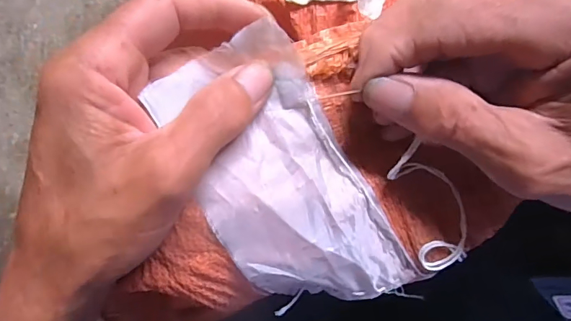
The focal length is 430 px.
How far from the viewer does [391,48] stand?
0.526 feet

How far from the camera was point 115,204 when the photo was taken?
155 mm

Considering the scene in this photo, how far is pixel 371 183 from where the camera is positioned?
19.9 cm

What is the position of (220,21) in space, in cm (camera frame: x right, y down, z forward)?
(-2.7, -5.8, 18.0)

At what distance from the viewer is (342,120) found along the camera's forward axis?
204 millimetres

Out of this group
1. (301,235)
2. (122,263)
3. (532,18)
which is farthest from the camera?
(301,235)

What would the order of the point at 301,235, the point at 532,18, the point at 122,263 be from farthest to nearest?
1. the point at 301,235
2. the point at 122,263
3. the point at 532,18

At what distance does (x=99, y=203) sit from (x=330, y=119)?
106 millimetres

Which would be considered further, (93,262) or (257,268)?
(257,268)

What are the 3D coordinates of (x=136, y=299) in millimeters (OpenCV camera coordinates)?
(-84, 78, 241)

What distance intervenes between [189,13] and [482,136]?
0.123 m

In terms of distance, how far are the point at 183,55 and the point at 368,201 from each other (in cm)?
10.8

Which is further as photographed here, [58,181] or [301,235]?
[301,235]

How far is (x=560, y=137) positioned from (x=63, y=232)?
18.1cm

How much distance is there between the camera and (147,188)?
15.4 centimetres

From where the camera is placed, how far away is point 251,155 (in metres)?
0.191

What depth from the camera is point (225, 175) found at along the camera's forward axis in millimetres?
186

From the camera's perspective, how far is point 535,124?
0.509 feet

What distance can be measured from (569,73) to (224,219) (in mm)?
140

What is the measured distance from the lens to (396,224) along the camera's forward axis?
20.6 centimetres

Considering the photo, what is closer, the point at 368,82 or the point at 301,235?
the point at 368,82

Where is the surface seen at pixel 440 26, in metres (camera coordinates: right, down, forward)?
(0.054, -0.047, 0.151)

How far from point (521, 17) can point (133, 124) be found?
144mm
